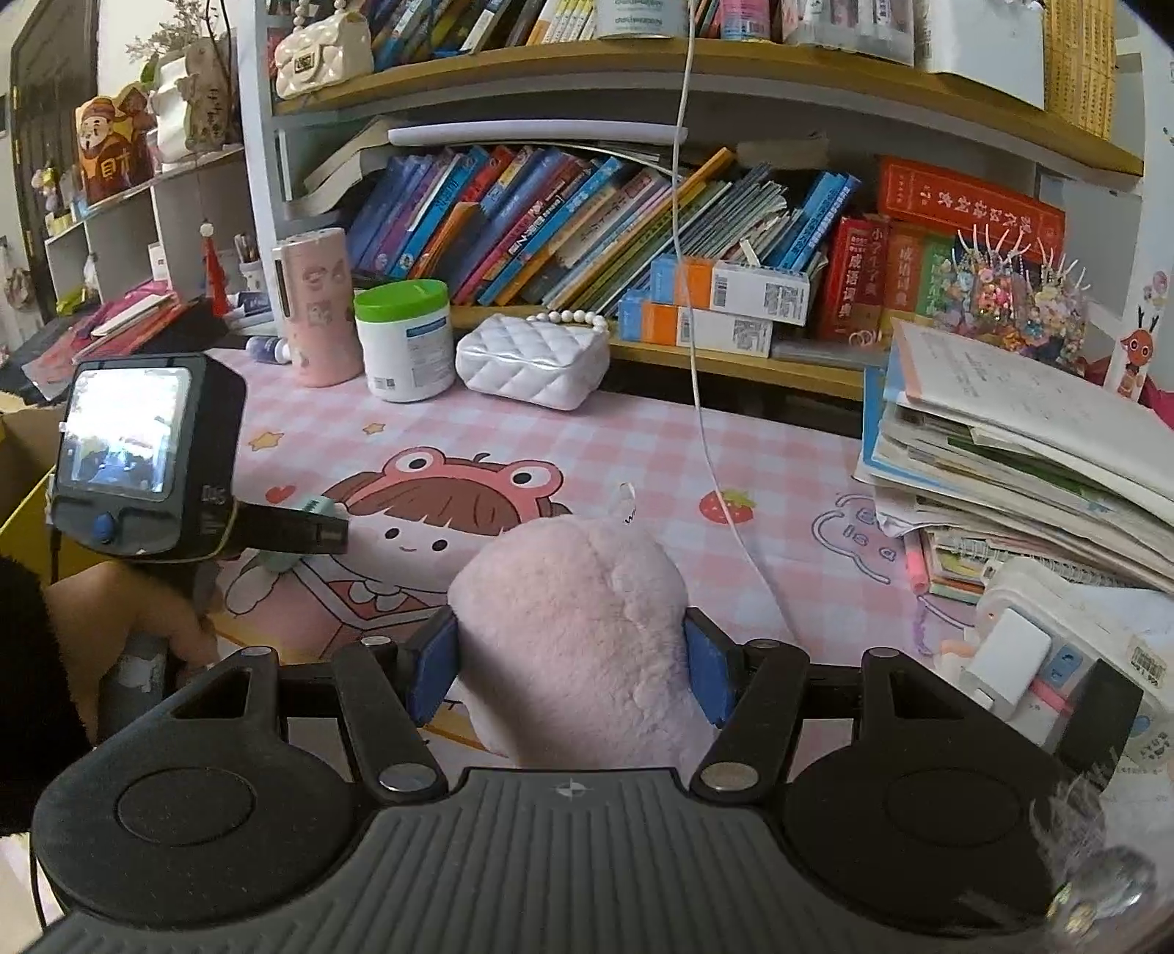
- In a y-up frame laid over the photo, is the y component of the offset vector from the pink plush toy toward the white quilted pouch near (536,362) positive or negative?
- Positive.
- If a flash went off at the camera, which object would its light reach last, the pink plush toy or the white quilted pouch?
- The white quilted pouch.
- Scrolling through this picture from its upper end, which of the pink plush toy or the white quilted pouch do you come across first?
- The white quilted pouch.
